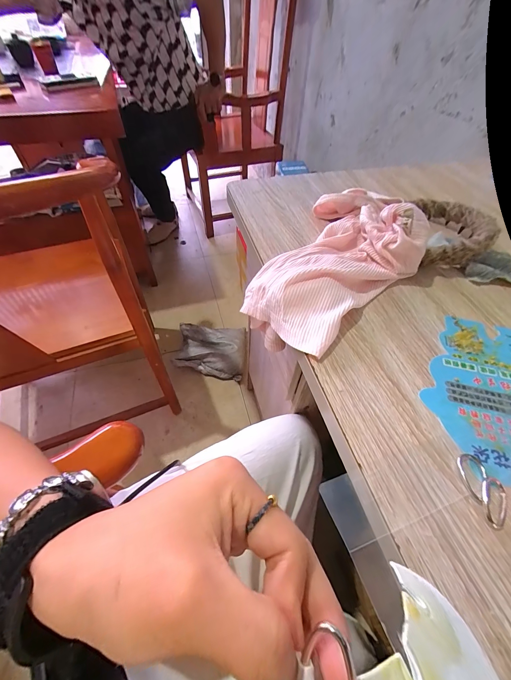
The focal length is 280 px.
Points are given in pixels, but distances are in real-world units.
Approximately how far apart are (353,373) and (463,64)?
0.813 m

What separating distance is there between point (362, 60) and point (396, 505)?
134.5 centimetres

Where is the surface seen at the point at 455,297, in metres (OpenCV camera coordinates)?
(0.237, -0.051, 0.339)

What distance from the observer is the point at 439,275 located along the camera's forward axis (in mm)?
365

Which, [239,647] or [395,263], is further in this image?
[395,263]

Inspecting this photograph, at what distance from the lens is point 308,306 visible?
299 mm

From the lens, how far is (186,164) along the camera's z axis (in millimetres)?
2105

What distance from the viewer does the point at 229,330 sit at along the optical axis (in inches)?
46.60

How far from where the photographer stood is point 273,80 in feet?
4.755

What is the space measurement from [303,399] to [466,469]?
26.6 cm

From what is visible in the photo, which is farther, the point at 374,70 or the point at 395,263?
the point at 374,70

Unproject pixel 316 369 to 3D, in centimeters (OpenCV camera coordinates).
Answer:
(5.7, 2.8, 26.6)

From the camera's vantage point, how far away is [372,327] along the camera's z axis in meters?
0.304

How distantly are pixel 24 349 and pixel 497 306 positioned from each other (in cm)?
73.6

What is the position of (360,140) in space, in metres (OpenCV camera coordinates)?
(0.390, -0.740, 1.056)

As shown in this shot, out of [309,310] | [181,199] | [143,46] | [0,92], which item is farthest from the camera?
[181,199]

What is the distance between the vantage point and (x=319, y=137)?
51.48 inches

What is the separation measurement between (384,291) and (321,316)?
10.3 cm

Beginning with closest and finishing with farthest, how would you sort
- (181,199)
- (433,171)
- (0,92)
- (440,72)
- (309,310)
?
1. (309,310)
2. (433,171)
3. (440,72)
4. (0,92)
5. (181,199)

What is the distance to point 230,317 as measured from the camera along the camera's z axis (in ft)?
4.563

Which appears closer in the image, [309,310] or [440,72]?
[309,310]

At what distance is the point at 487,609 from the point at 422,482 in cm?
7.2

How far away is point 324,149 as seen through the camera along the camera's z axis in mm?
1279
